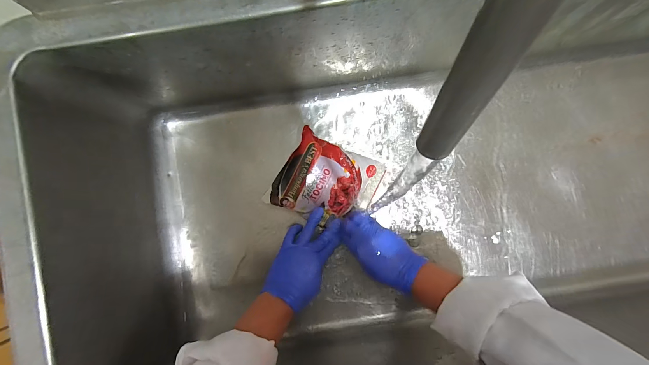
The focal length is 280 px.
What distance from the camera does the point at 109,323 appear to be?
0.324 metres

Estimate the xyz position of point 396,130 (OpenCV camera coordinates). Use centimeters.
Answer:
(12.3, -9.0, 47.2)

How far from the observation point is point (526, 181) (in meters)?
0.476

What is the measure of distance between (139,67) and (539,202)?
0.624 meters

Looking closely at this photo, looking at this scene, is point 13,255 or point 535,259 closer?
point 13,255

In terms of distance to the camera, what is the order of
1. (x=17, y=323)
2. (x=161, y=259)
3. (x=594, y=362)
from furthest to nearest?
(x=161, y=259), (x=17, y=323), (x=594, y=362)

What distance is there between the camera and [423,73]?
0.457 metres

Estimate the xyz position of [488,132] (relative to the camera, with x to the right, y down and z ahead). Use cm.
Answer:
(28.3, -8.7, 47.6)

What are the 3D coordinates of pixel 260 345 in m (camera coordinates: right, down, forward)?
(-0.069, 0.176, 0.297)

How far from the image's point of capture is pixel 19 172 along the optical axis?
0.249m

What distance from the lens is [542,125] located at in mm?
476

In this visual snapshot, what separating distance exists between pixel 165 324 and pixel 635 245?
78.5 centimetres

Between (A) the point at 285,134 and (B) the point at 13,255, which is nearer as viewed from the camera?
(B) the point at 13,255

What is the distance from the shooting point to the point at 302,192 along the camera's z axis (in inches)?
17.12

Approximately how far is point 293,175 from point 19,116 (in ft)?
0.980

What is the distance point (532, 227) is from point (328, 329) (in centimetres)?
39.1

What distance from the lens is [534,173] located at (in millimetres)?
476

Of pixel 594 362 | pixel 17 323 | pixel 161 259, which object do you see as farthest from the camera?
pixel 161 259

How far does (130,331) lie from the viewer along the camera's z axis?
0.354m

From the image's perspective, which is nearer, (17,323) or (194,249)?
(17,323)

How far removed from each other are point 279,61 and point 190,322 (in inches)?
17.04

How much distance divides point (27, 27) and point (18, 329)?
27.0 cm

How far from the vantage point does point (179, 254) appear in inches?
18.27
